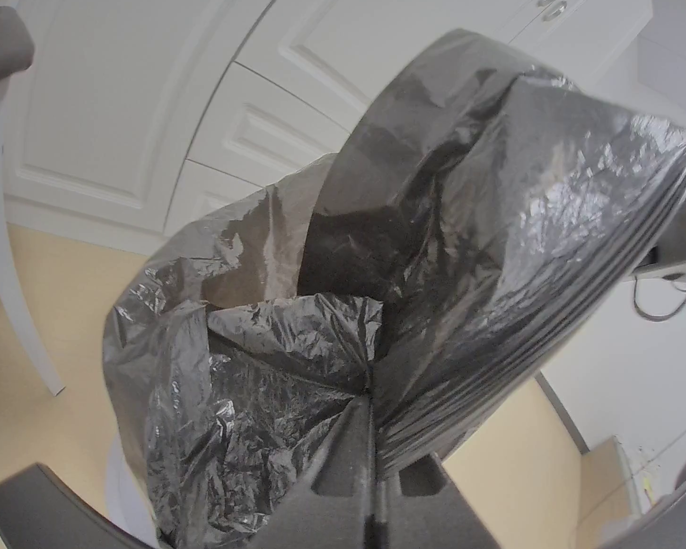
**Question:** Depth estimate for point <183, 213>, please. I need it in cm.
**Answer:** Somewhere near 46.5 cm.

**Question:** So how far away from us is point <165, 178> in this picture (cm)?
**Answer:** It's about 39.7 cm away.

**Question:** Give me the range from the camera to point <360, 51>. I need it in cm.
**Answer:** Roughly 33.0 cm from the viewpoint.

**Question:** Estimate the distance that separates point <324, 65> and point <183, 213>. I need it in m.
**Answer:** Somewhere around 0.393 m.

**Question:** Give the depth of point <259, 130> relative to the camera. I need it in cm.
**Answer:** Around 39.6 cm.

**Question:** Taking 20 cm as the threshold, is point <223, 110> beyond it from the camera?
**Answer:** Yes

